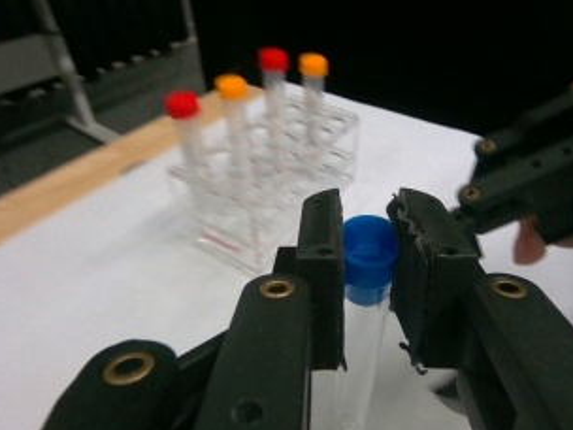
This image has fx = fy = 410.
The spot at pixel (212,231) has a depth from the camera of 329 millimeters.
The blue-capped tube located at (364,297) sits 93 millimeters from the camera.
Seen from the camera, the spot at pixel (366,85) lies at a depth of 1095 millimeters.
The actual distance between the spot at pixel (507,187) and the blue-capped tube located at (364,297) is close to 72 millimeters.
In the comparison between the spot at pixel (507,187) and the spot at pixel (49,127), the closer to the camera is the spot at pixel (507,187).
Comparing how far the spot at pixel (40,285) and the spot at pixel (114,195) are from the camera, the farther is the spot at pixel (114,195).
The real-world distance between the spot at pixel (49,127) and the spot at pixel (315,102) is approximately 1785 millimeters.
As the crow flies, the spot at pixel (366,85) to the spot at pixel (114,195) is 852 millimeters.
